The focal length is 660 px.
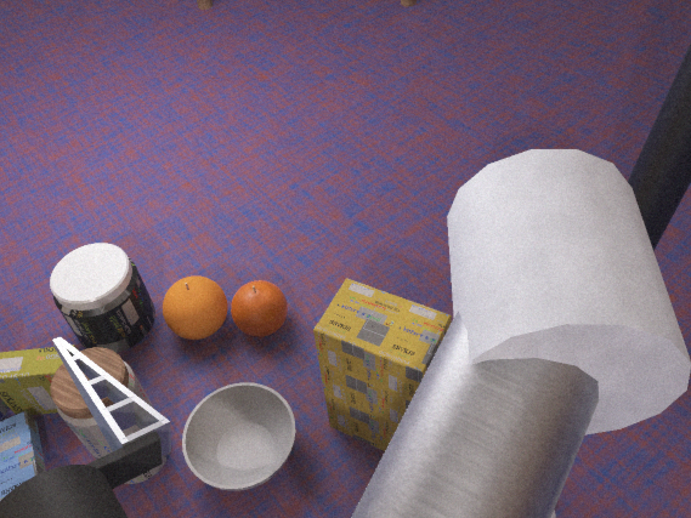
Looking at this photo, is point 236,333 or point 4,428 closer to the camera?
point 4,428

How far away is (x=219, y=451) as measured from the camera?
634mm

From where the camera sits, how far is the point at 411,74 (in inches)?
40.68

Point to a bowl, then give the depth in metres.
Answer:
[238,436], 0.644 metres

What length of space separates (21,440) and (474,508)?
1.791 ft

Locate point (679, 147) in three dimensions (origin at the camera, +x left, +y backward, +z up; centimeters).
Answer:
(-25.2, -50.4, 8.5)

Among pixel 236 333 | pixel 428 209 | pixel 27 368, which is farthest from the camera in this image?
pixel 428 209

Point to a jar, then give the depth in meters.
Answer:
[102,297], 0.656 meters

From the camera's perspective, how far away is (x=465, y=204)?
0.295 m

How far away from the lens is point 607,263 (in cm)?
24.3

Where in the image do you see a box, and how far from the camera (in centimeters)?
[374, 358], 51.0 centimeters

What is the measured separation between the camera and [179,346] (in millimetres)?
723

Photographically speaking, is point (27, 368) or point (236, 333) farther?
point (236, 333)

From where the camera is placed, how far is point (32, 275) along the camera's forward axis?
0.806 m

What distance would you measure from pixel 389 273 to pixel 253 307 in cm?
17.4

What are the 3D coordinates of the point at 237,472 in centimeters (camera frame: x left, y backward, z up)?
(10.2, -62.0, -20.1)

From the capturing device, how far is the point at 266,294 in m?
0.693

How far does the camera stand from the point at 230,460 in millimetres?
628

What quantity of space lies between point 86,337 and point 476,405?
0.559 metres

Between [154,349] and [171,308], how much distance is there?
0.066 m
